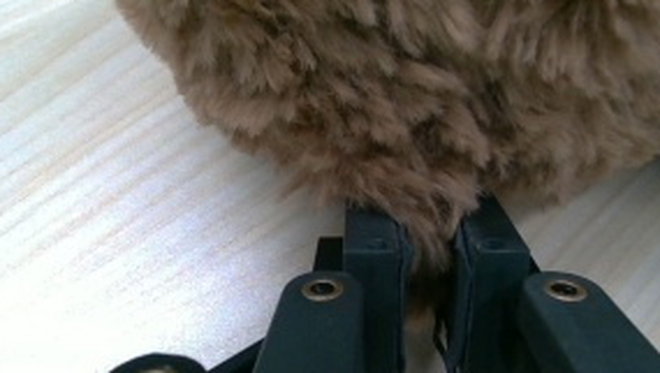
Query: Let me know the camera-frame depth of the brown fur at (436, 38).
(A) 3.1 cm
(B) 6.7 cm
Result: (B) 6.7 cm
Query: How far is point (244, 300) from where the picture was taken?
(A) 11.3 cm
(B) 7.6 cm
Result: (A) 11.3 cm
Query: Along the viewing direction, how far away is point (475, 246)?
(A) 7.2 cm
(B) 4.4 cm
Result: (A) 7.2 cm
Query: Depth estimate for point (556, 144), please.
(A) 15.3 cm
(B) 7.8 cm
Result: (B) 7.8 cm
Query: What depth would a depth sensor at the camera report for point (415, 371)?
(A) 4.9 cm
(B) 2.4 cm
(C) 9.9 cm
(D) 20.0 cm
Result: (C) 9.9 cm
